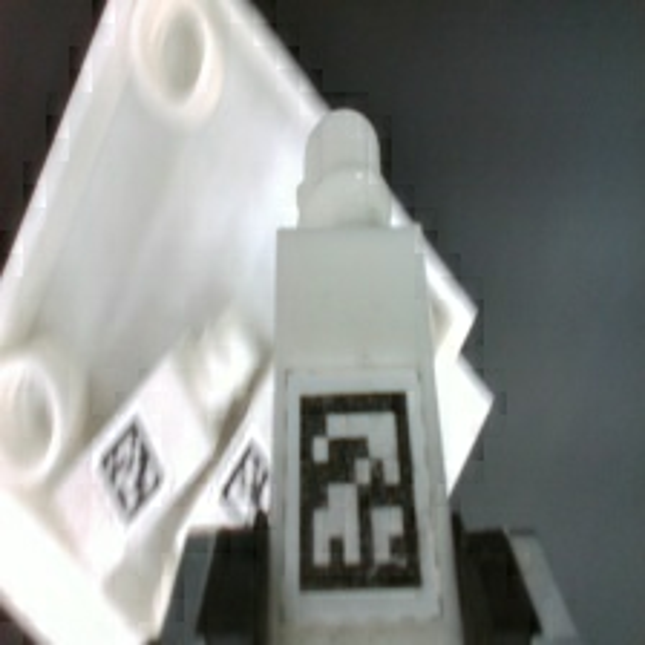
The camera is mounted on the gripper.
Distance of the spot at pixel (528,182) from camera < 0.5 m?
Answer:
yes
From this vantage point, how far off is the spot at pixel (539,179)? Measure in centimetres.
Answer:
22.3 cm
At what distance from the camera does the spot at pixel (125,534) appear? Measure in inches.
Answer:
7.7 in
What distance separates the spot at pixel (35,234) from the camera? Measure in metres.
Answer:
0.192 m
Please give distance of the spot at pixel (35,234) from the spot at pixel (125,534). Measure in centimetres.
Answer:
8.0 cm
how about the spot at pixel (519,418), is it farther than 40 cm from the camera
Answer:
no
